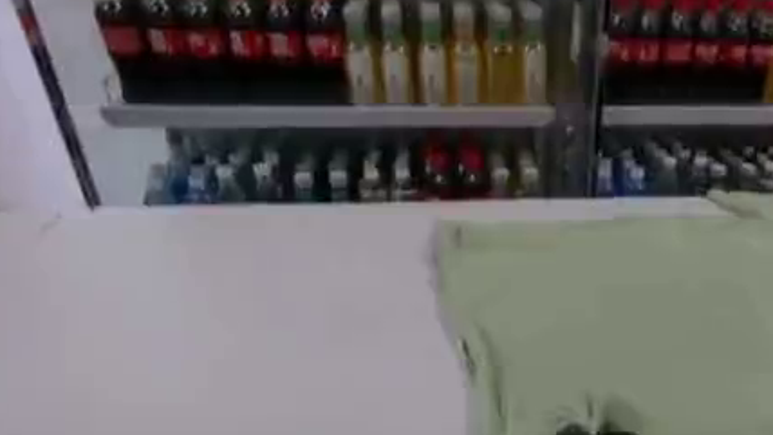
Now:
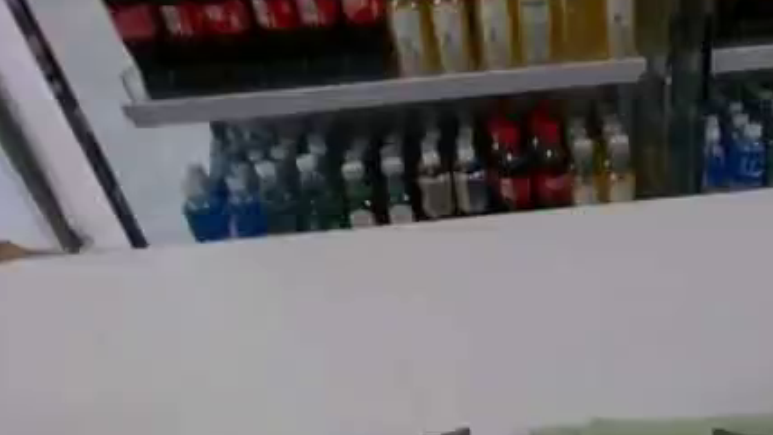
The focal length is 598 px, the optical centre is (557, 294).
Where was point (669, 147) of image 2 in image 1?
[569, 179]
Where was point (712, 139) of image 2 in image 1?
[605, 177]
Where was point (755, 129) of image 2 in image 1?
[639, 171]
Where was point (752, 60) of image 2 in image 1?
[635, 117]
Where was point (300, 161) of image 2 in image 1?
[256, 167]
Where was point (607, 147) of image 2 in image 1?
[521, 176]
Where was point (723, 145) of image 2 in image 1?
[614, 182]
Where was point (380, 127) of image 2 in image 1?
[328, 146]
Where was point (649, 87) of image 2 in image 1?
[556, 133]
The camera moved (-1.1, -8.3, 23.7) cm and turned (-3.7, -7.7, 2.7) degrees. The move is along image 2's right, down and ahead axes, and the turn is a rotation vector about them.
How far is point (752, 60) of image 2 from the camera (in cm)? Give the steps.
Same point in image 1: (635, 117)
Lens distortion: small
With the camera's turn undone = (635, 117) rotated by (3.7, 7.7, -2.7) degrees = (712, 63)
Disparity in x = 712 - 752 = -40 px
Pixels from centre = 712 - 557 = 155 px
Depth = (focal length × move right - pixels from centre × move ahead) / disparity = (598 × (-1.1) - 155 × 23.7) / (-40) = (-657.8 - 3673.5) / (-40) = -4331.3 / (-40) = 108.3 cm
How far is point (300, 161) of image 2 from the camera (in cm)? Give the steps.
Same point in image 1: (256, 167)
Lens distortion: small
With the camera's turn undone = (256, 167) rotated by (3.7, 7.7, -2.7) degrees = (341, 146)
Disparity in x = 341 - 300 = 41 px
Pixels from centre = 341 - 557 = -216 px
Depth = (focal length × move right - pixels from centre × move ahead) / disparity = (598 × (-1.1) - (-216) × 23.7) / 41 = (-657.8 - (-5119.2)) / 41 = 4461.4 / 41 = 108.8 cm
